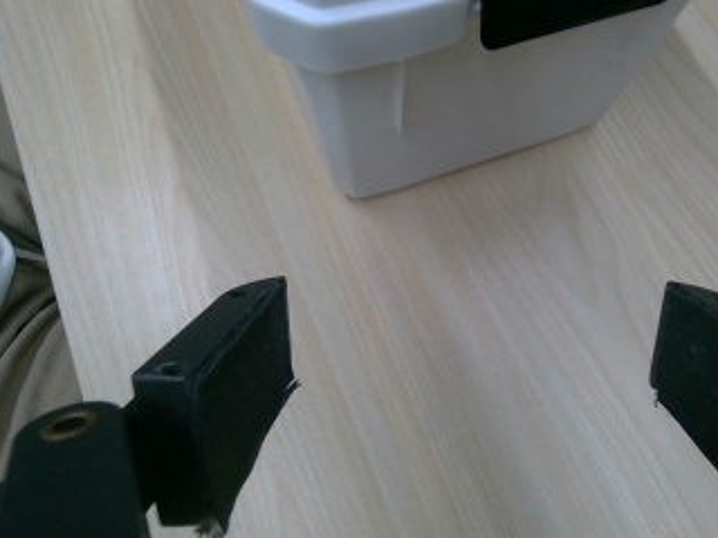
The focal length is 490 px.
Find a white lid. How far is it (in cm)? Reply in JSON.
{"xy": [335, 36], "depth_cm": 12.7}
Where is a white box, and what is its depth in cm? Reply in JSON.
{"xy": [429, 104], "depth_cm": 18.5}
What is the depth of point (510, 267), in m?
0.248
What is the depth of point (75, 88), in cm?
25.7
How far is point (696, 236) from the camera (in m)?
0.262
